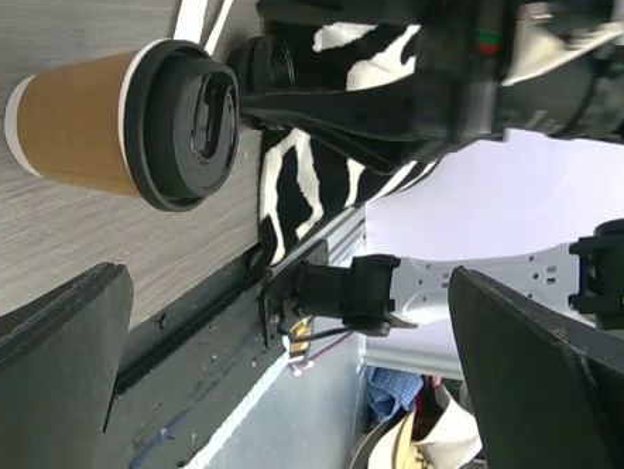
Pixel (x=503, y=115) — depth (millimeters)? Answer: about 189 mm
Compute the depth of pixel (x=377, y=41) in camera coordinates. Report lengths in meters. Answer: about 0.569 m
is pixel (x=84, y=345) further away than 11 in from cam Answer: no
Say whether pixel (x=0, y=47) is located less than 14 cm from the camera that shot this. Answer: no
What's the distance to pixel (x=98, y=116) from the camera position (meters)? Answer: about 0.256 m
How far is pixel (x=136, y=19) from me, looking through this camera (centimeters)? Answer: about 38.3 cm
